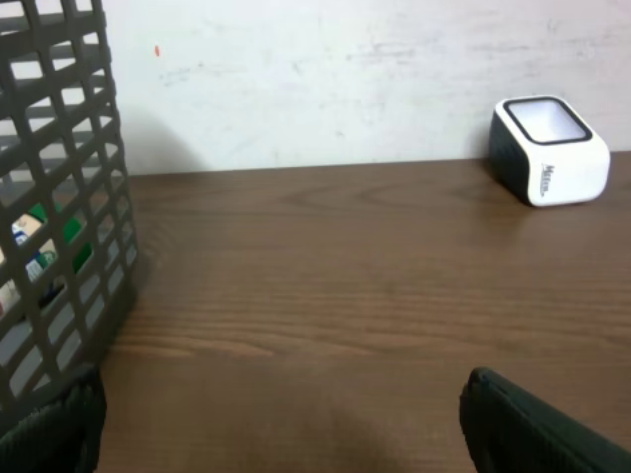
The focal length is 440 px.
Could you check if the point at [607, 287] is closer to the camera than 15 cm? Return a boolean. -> False
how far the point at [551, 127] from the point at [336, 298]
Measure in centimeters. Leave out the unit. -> 32.2
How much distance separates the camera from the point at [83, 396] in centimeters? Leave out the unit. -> 8.9
